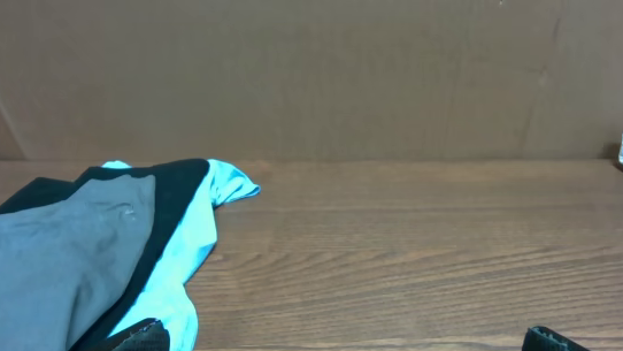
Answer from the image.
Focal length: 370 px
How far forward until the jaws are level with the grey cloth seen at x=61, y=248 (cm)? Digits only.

19.3

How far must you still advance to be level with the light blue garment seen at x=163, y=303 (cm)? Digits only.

17.8

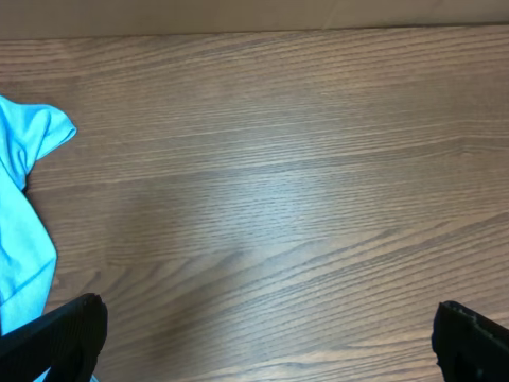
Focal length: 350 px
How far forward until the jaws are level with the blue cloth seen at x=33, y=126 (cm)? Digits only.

27.0

